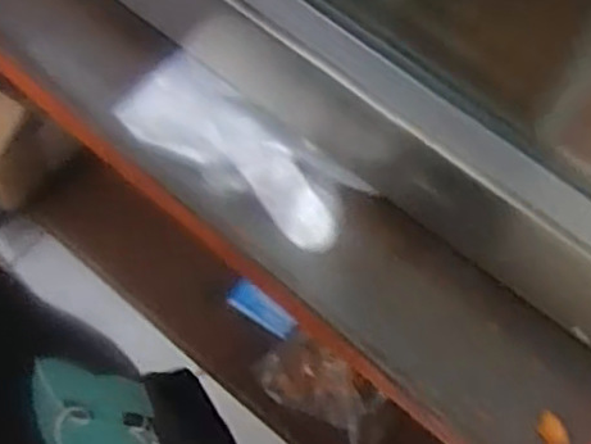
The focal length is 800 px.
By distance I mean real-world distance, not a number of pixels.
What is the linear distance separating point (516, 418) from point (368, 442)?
2.204 ft

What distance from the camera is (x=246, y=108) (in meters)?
0.70

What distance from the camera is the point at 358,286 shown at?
0.64 metres

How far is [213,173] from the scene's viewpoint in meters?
0.68

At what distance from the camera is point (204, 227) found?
0.68 meters

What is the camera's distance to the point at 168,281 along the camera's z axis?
143.1 centimetres

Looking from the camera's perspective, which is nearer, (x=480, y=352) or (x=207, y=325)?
(x=480, y=352)

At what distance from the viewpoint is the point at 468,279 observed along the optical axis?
24.72 inches

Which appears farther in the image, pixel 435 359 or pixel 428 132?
pixel 435 359

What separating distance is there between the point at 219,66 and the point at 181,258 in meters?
0.76

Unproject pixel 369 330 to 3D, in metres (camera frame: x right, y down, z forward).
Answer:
(0.058, 0.085, 0.632)

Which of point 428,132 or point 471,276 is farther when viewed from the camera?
point 471,276

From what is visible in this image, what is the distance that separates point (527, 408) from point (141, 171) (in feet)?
1.22

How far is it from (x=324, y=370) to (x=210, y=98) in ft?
2.30

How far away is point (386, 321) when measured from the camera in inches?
24.86

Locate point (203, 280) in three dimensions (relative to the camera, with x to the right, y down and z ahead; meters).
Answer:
(-0.163, 0.103, 1.407)

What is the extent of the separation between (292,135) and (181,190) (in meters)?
0.11

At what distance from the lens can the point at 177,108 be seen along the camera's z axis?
2.299 feet

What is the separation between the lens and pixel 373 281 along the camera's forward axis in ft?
2.10

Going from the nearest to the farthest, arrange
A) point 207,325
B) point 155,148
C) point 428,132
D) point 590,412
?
point 428,132
point 590,412
point 155,148
point 207,325

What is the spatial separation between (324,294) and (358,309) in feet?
0.10

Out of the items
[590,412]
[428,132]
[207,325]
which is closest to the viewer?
[428,132]

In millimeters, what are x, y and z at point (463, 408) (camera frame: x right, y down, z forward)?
(130, 144, 623)
